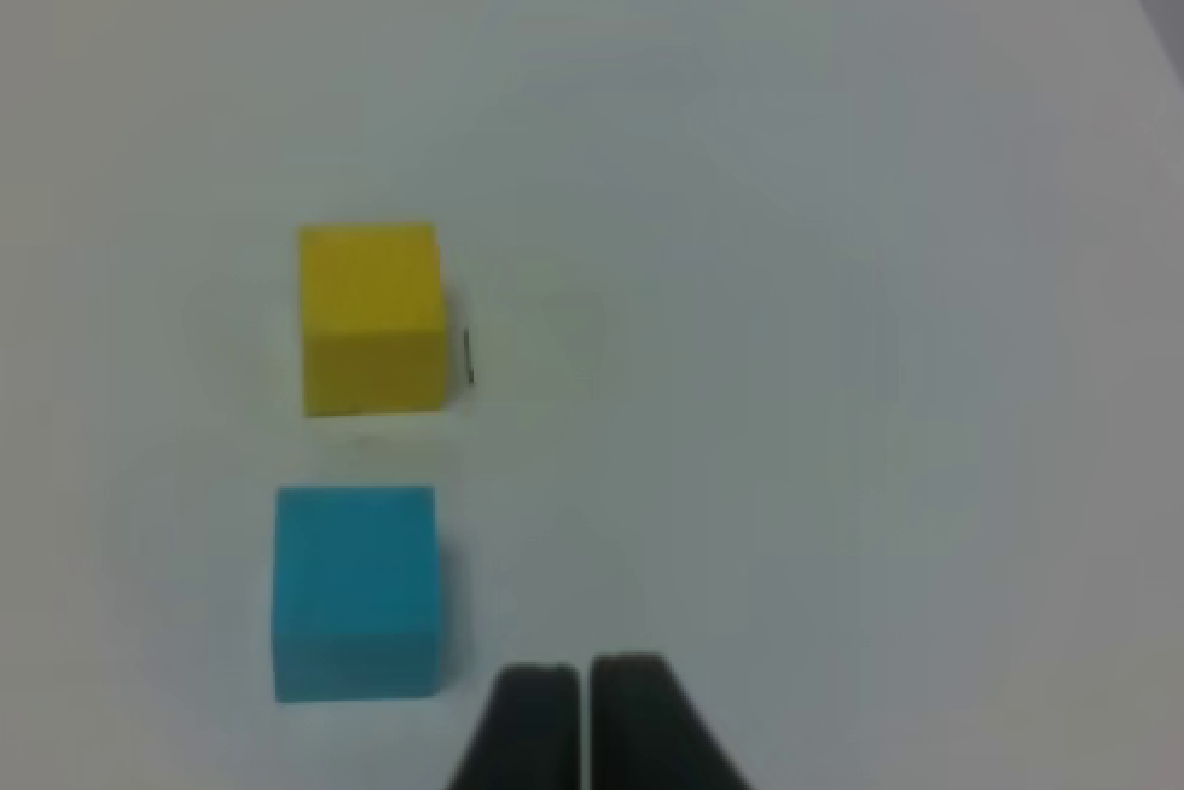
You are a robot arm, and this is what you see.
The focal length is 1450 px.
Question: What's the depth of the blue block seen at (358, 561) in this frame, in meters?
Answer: Maybe 0.343 m.

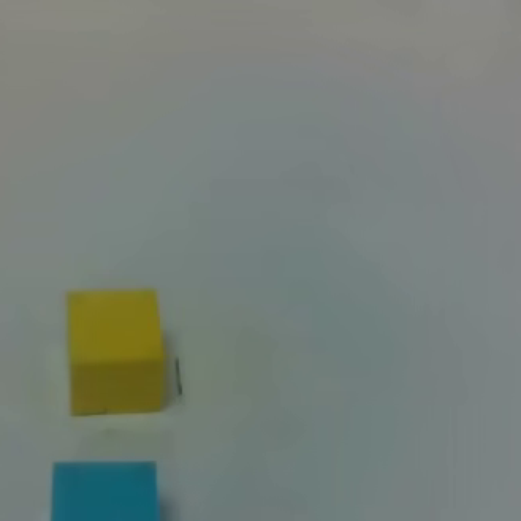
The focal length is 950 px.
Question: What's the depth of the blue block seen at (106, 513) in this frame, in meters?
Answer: Maybe 0.343 m.

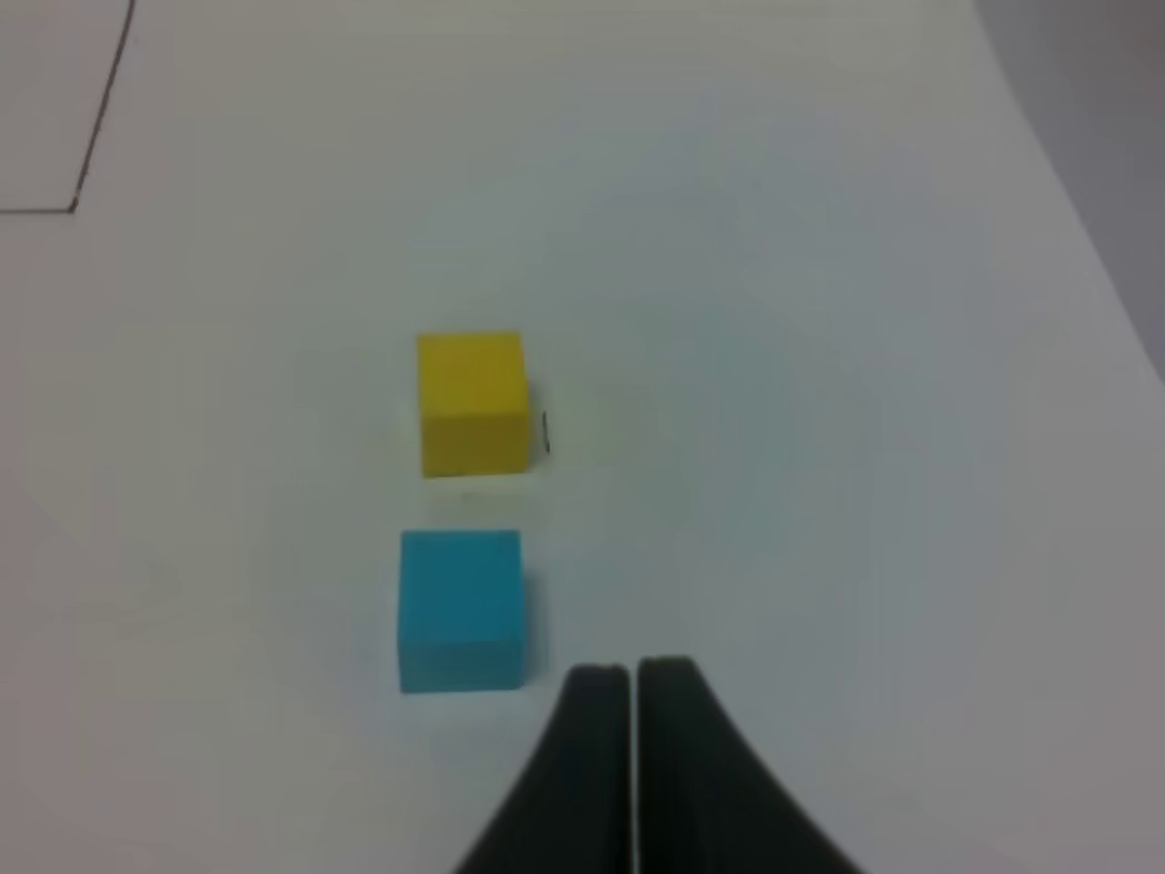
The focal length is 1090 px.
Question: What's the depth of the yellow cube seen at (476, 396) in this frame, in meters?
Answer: Maybe 0.389 m.

